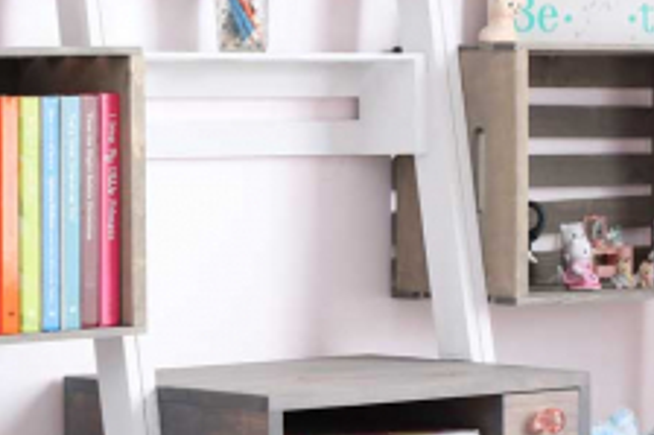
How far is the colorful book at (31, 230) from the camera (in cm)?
255.5
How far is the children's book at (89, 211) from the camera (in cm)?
259.6
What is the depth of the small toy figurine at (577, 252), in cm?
313.9
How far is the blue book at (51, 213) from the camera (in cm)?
256.6
